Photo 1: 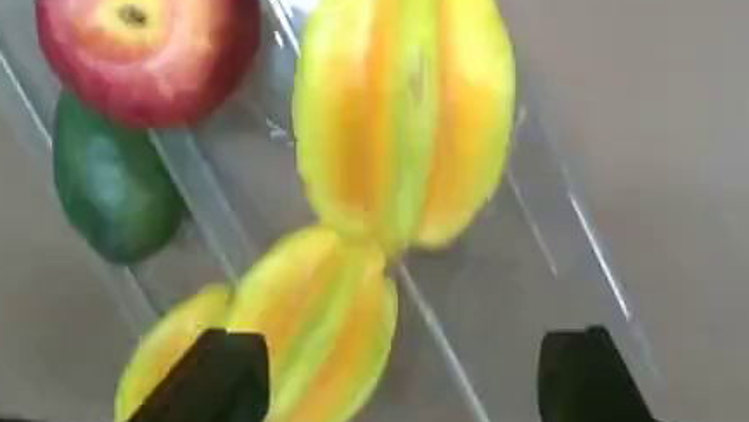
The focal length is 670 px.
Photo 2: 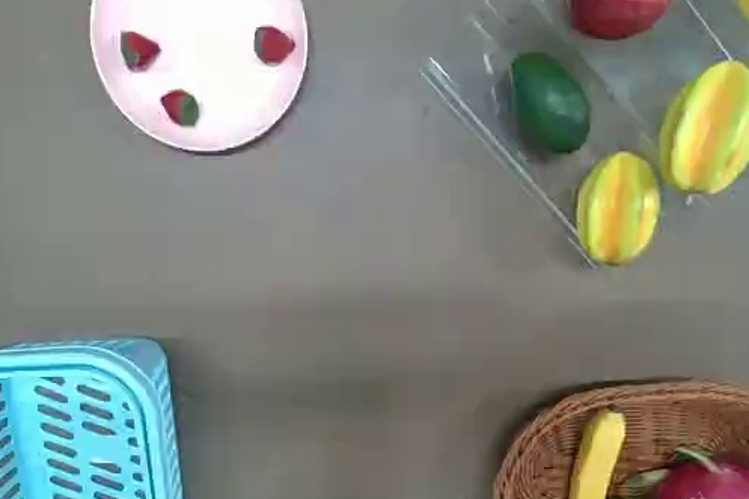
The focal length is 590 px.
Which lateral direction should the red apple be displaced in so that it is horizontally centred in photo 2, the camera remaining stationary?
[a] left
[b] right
a
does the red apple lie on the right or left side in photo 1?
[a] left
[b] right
a
